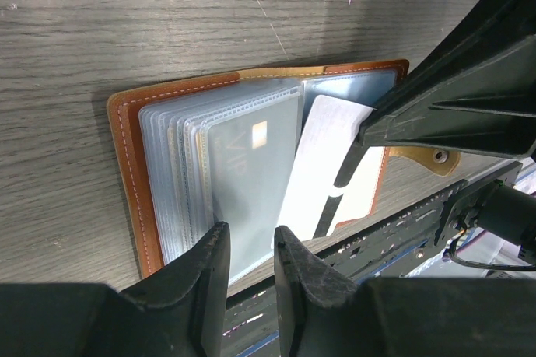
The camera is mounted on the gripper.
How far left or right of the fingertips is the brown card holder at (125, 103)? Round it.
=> Left 4 cm
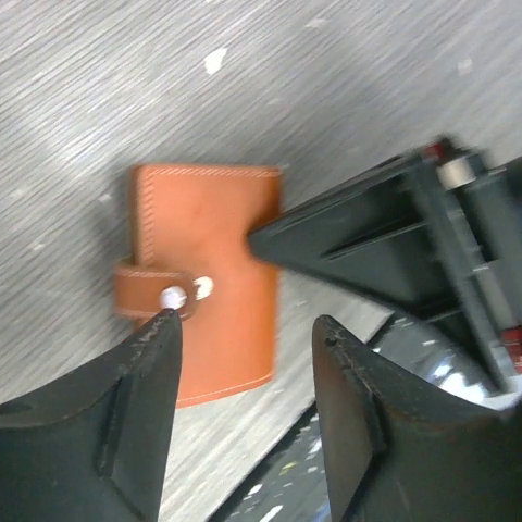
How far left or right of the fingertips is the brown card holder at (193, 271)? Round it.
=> Left 2 cm
